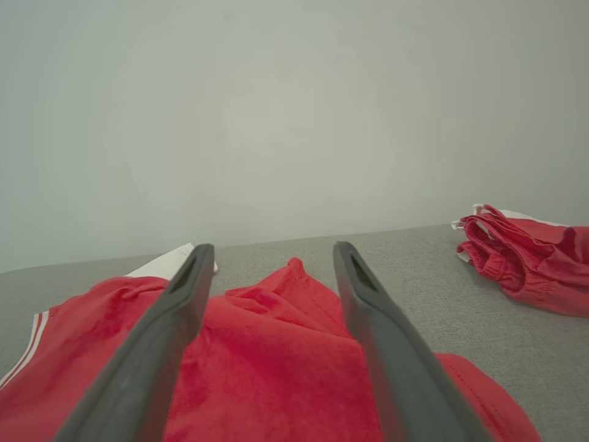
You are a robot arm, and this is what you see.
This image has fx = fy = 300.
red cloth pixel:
(271, 361)
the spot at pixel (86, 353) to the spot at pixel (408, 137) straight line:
22 in
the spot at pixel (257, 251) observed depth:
18 in
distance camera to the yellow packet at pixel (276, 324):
no yellow packet visible
